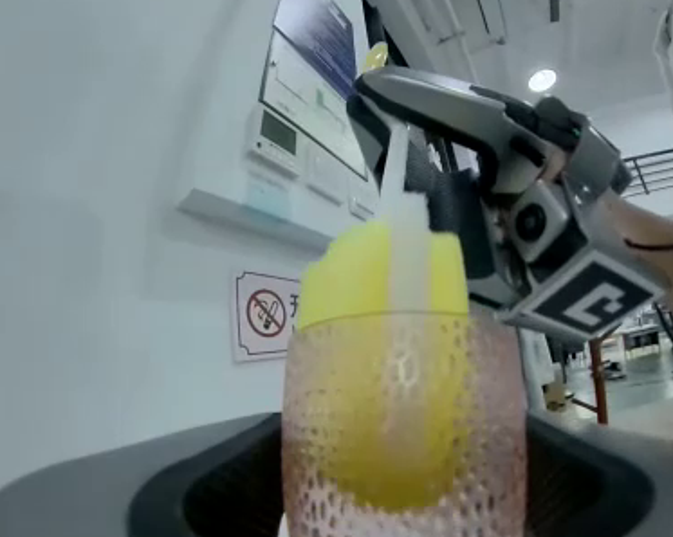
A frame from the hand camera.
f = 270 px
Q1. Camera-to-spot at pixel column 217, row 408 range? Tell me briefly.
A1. 11.1 inches.

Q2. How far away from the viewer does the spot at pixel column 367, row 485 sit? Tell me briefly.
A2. It's 2.5 inches away.

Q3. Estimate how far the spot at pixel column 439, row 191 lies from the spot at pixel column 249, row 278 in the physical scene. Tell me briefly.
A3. That's roughly 11.4 inches.

